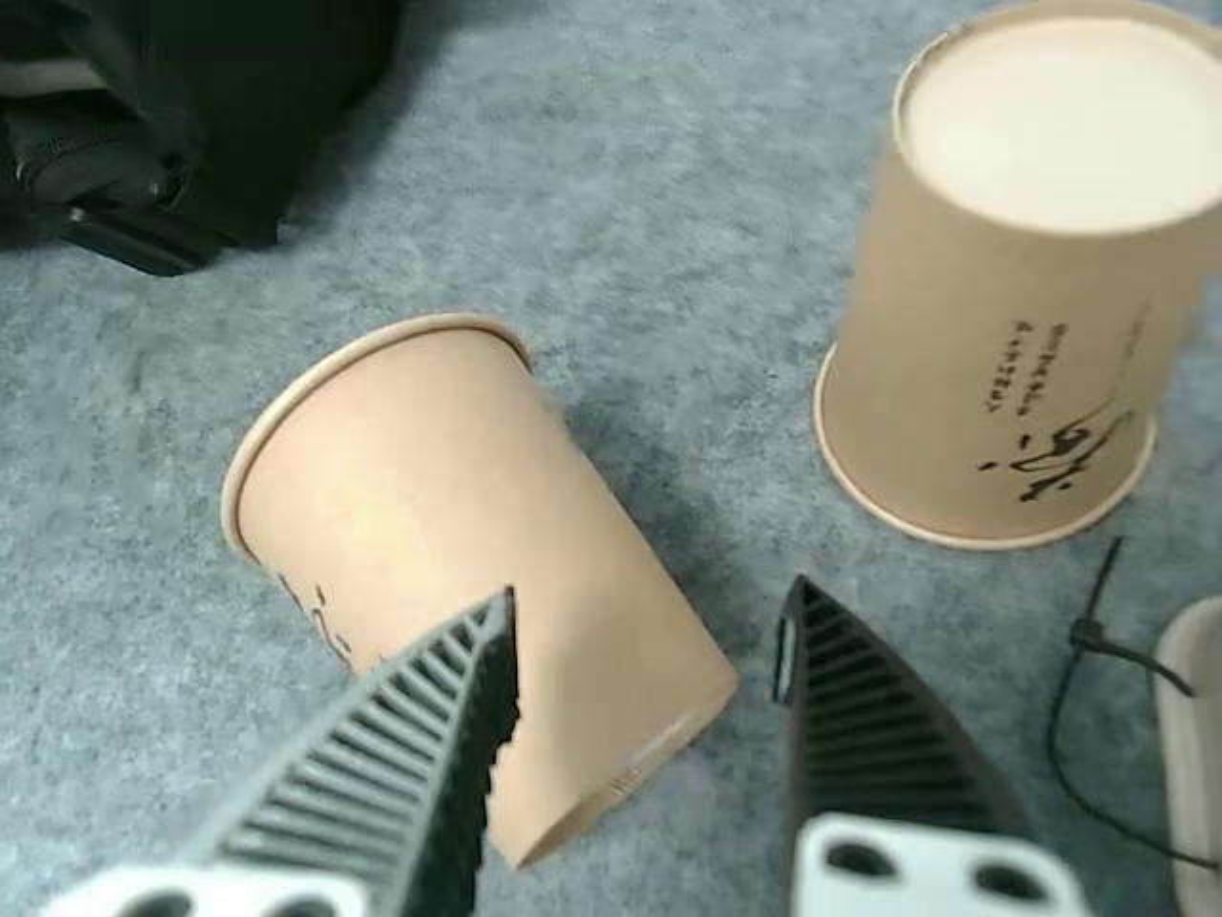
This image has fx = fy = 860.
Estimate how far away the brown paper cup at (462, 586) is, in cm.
16.2
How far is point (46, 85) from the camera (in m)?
0.247
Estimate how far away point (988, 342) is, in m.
0.147
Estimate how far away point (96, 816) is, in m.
0.210
